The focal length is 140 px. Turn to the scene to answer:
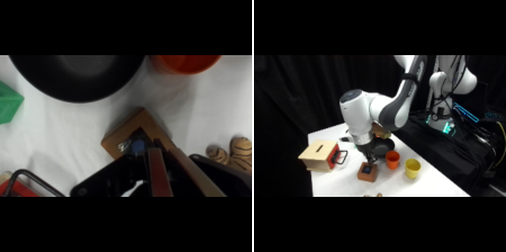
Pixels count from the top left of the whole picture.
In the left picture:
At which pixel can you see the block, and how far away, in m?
(132, 132), 0.207 m

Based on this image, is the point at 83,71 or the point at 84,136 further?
the point at 84,136

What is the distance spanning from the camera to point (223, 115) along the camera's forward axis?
0.241m

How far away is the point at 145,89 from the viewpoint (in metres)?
0.231

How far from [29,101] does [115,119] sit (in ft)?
0.494

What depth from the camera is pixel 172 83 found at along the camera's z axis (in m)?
0.229

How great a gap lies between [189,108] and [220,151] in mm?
91

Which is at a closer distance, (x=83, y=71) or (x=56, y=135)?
(x=83, y=71)

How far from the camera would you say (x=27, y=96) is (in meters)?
0.233

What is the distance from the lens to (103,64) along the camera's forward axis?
0.722 ft

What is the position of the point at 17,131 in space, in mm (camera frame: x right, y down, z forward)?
(-198, 6, 247)

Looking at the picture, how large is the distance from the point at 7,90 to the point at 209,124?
0.343 metres

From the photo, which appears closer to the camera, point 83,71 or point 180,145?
point 83,71

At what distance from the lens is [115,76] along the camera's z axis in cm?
20.5

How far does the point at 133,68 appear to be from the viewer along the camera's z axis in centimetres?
17.6

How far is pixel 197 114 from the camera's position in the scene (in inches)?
9.46

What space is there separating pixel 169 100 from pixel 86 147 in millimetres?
173

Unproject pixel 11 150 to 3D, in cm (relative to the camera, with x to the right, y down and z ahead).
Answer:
(-21.5, 4.2, 25.5)
